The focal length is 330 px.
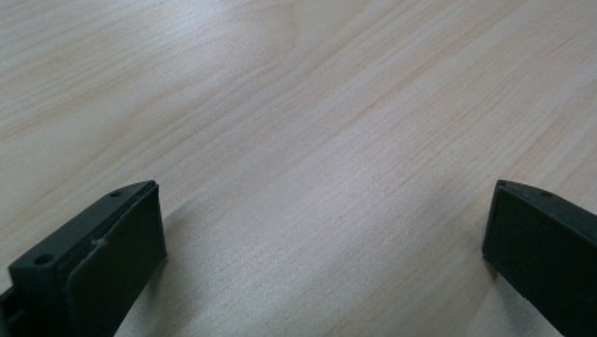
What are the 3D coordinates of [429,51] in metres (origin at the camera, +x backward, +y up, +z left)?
(-0.139, 0.049, -0.054)

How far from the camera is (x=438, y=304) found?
9.6cm

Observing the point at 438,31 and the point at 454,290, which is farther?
the point at 438,31

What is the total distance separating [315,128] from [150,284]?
74mm

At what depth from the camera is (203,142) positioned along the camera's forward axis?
117 mm

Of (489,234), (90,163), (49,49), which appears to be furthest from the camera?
(49,49)

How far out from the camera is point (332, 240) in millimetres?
103

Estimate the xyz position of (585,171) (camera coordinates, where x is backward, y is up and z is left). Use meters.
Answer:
(-0.115, -0.001, -0.098)

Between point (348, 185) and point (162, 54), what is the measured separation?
0.09m

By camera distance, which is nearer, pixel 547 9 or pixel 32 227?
pixel 32 227

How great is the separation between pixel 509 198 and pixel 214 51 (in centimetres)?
11.6

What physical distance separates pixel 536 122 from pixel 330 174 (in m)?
0.08

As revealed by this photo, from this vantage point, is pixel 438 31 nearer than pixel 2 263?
No

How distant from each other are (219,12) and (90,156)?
3.20 inches

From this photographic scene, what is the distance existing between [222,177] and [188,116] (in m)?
0.03

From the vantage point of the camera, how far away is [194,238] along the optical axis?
0.10m

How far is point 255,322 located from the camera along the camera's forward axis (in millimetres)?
92

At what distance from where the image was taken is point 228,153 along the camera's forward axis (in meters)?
0.12

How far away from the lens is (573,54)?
13.9cm

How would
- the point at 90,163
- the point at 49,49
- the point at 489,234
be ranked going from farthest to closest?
1. the point at 49,49
2. the point at 90,163
3. the point at 489,234

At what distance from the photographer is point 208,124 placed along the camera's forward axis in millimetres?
121

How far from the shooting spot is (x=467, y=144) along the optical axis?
11.9 cm

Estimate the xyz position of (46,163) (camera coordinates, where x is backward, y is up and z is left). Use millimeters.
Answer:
(-111, 2, 87)
